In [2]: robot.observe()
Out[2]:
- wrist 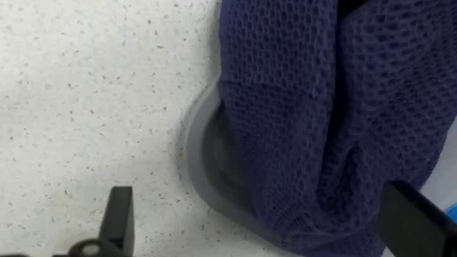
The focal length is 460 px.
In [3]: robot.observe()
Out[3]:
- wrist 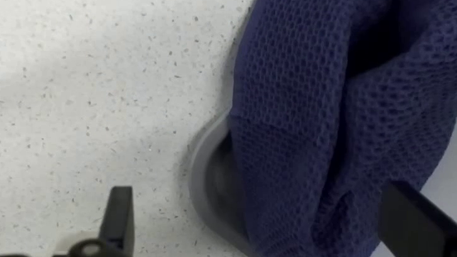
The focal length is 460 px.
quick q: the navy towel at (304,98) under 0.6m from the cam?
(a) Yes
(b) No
a
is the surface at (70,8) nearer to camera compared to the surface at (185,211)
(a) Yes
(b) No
a
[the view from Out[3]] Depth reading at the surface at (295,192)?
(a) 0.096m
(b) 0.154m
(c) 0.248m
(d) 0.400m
c
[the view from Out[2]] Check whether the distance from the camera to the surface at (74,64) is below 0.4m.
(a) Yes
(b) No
a
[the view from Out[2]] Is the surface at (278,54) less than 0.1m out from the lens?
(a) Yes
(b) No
b
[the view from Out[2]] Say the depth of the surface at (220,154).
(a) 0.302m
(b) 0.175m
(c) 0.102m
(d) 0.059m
a
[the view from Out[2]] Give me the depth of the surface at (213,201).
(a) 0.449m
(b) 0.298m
b
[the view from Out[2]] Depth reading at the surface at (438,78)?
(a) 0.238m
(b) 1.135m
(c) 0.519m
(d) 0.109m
a
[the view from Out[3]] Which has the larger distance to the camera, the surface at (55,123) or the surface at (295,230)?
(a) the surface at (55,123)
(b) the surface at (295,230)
a
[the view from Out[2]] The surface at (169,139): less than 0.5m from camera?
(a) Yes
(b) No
a
